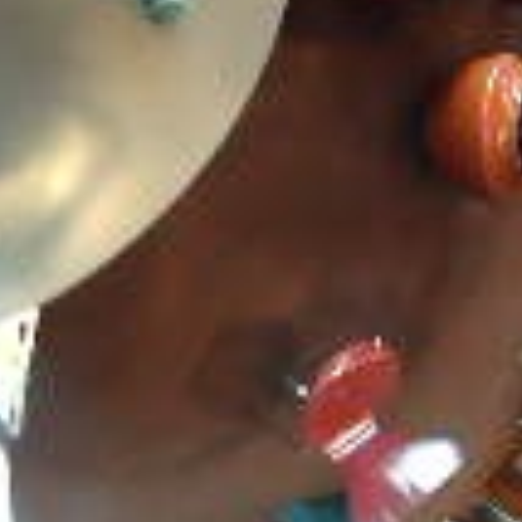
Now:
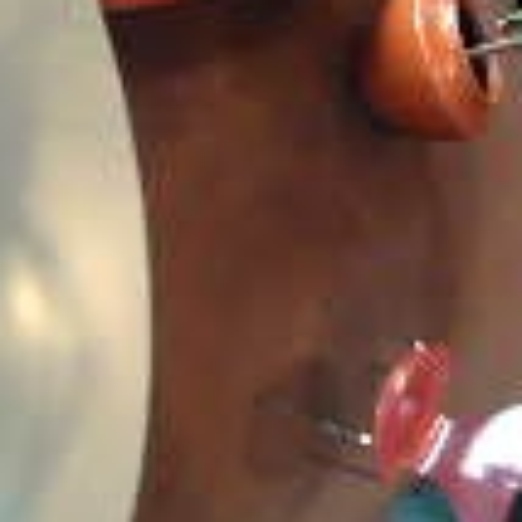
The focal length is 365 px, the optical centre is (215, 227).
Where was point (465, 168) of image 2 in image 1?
[484, 236]
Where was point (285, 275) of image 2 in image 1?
[295, 238]
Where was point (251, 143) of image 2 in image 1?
[314, 119]
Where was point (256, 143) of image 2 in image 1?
[318, 121]
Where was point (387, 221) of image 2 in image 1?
[397, 245]
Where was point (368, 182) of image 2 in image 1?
[395, 203]
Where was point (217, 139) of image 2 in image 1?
[290, 102]
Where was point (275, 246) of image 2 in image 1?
[298, 210]
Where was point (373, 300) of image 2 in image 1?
[356, 303]
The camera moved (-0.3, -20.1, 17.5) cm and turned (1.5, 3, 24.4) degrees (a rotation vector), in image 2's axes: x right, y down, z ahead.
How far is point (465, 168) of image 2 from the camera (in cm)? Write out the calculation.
Match in image 1: (484, 236)
Lens distortion: too large to triangulate
Depth ~ 198.6 cm
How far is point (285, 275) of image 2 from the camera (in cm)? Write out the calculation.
Match in image 1: (295, 238)
Lens distortion: small
Corrected for the turn = (295, 238) rotated by (-1.5, -3, -24.4) degrees = (275, 217)
Disparity in y = 217 - 275 = -58 px
Pixels from centre = 217 - 227 = -10 px
Depth = (focal length * move down - pixels from centre * move ahead) / disparity = (365 * (-20.1) - (-10) * 17.5) / (-58) = (-7336.5 - (-175)) / (-58) = -7161.5 / (-58) = 123.5 cm
